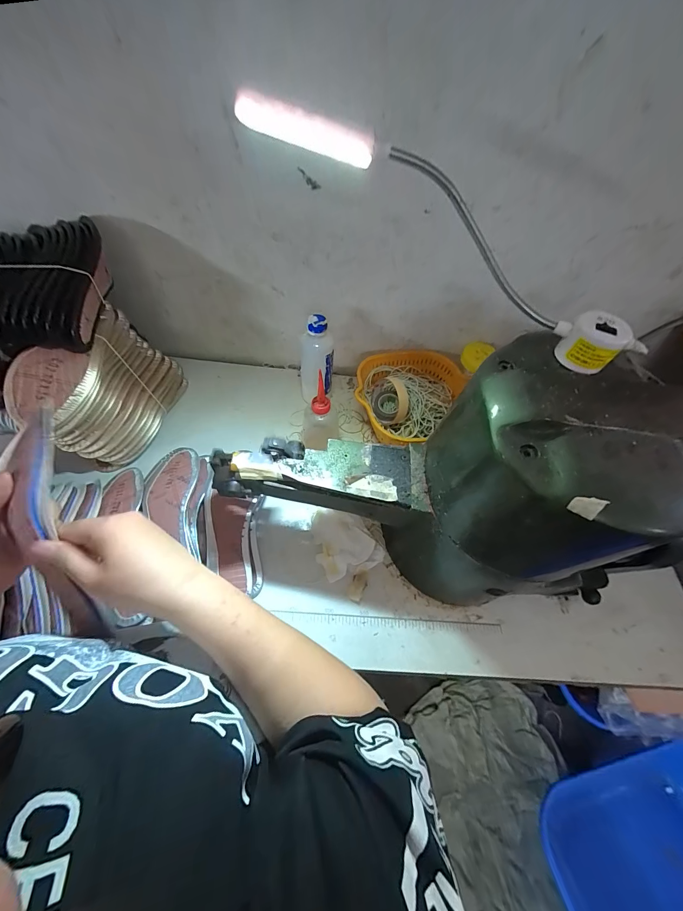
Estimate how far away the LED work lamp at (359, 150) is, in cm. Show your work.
Edge pixels: (244, 90), (607, 365)
Physical size ≈ 31.8 cm
Apparent size = √((607 - 244)² + (365 - 90)²) = 455 px
Focal length ≈ 320 px
Depth = focal length × physical size / apparent size = 320 × 31.8 / 455 = 22.4 cm
